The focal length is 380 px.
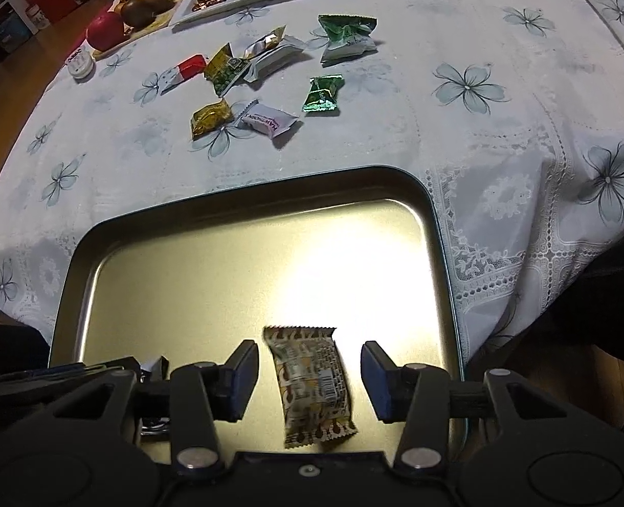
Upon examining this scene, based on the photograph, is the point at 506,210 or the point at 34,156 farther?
the point at 34,156

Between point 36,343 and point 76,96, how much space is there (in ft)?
1.45

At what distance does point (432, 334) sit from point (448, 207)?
107 millimetres

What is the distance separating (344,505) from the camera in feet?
0.15

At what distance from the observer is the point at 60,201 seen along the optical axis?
0.40 m

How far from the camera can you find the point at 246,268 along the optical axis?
0.28 m

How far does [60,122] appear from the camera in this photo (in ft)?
1.67

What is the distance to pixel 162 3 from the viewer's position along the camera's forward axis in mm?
589

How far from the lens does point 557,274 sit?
0.854ft

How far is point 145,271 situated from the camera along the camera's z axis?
309 mm

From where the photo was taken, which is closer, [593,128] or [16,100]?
[593,128]

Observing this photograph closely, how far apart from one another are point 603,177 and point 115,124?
0.56 meters

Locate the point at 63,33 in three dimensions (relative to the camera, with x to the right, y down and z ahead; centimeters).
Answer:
(-170.0, -151.4, 187.7)

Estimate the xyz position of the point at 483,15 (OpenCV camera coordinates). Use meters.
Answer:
(0.215, -0.299, 0.375)

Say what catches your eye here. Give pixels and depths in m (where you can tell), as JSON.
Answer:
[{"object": "brown-and-white chocolate packet", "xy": [310, 388]}, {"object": "gold metal tray", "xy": [250, 206], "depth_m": 0.297}]

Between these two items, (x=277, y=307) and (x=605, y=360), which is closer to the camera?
(x=277, y=307)

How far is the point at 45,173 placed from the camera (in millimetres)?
447

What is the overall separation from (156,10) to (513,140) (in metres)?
0.69
